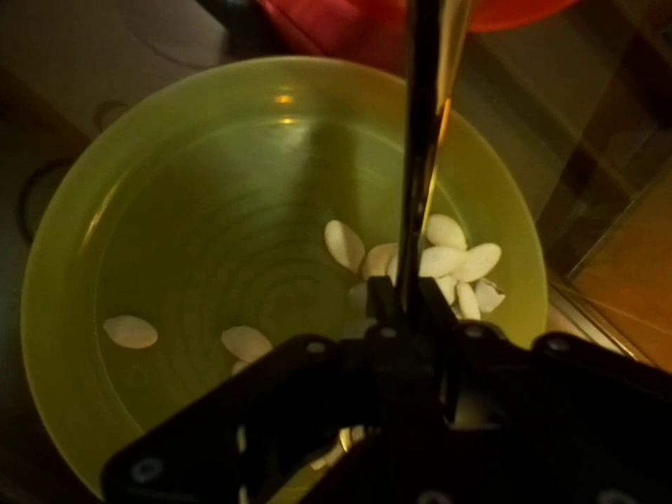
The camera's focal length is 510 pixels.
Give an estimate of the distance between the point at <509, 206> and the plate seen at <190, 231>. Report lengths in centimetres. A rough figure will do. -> 13 cm
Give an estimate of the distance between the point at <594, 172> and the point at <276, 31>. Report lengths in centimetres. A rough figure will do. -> 20 cm
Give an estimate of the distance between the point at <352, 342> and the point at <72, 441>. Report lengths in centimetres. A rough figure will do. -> 11 cm
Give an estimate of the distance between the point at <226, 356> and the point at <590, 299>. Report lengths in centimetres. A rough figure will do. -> 23 cm
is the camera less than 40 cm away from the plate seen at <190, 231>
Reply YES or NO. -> YES
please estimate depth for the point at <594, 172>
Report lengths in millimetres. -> 312 mm
